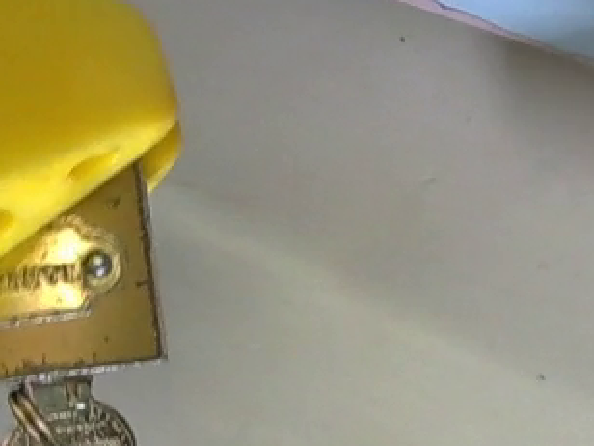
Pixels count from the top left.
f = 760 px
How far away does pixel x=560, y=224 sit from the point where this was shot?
~12.0 cm.
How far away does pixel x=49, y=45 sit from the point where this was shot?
~7.7 cm.
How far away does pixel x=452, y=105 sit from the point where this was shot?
~12.9 cm.
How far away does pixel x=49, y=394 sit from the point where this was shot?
~9.2 cm.
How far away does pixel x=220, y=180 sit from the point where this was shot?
~14.9 cm.
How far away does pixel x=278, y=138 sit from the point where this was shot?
~14.3 cm.
